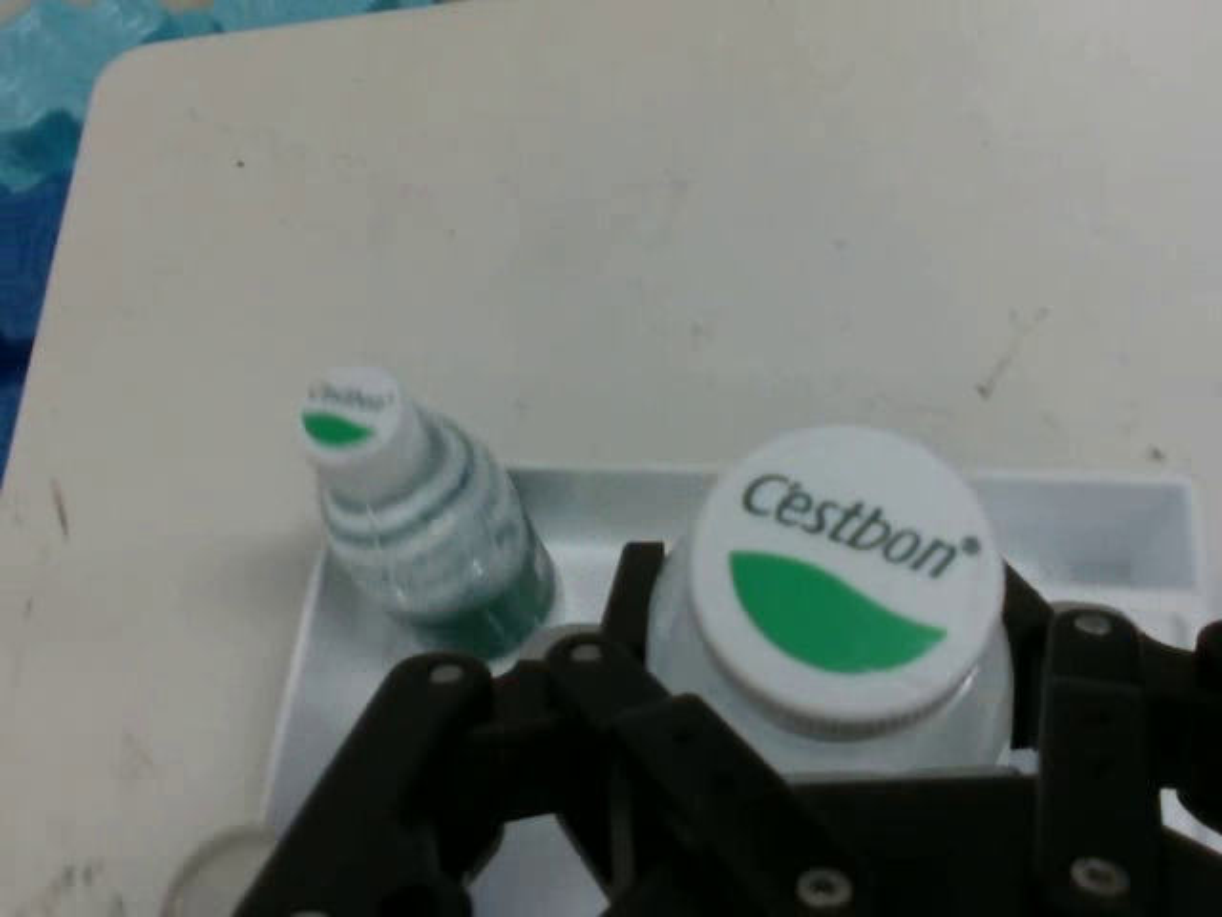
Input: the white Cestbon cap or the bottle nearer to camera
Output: The white Cestbon cap
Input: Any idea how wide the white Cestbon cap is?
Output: 0.040 m
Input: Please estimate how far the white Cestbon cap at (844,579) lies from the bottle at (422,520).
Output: 0.209 m
